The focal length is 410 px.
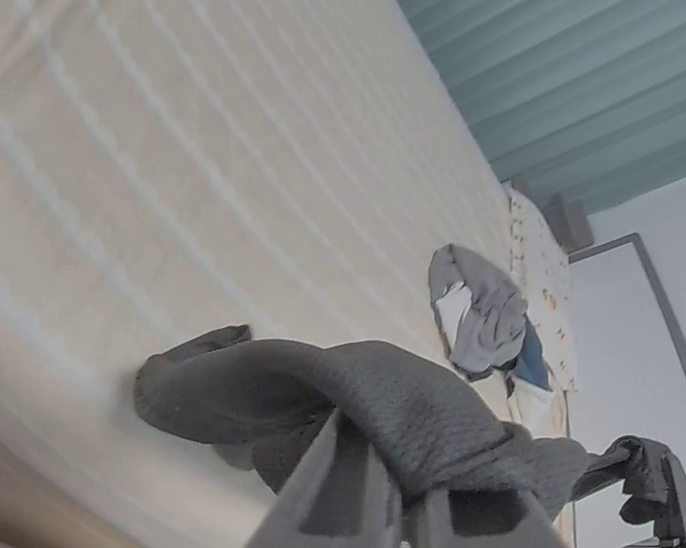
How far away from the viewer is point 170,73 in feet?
1.288

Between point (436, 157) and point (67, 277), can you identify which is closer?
point (67, 277)

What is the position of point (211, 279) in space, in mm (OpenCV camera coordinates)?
(-125, 8, 393)

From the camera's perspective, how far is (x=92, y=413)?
28.6 centimetres

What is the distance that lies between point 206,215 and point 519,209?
1.355 metres

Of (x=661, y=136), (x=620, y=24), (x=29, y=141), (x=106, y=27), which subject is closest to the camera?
(x=29, y=141)

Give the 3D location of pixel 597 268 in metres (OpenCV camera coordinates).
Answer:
(1.049, 0.022, 1.528)

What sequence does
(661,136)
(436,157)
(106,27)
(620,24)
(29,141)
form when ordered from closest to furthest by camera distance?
1. (29,141)
2. (106,27)
3. (436,157)
4. (620,24)
5. (661,136)

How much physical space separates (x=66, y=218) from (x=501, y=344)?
2.267 ft

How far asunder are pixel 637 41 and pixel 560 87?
1.294ft

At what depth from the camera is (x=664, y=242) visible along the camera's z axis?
1.397 meters

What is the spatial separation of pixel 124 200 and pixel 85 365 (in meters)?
0.137

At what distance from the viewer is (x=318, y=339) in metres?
0.490

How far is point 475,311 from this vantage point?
2.475 feet

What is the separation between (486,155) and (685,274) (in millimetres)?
1028

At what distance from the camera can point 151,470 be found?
1.017 feet

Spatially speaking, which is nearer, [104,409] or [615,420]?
[104,409]

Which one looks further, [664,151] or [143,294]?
[664,151]

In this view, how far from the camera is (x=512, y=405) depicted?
0.904m

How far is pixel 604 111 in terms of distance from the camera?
1.479 m

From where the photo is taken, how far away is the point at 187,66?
0.413 m

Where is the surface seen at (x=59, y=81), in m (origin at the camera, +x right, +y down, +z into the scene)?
(-0.248, -0.146, 0.291)

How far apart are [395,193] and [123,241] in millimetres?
527
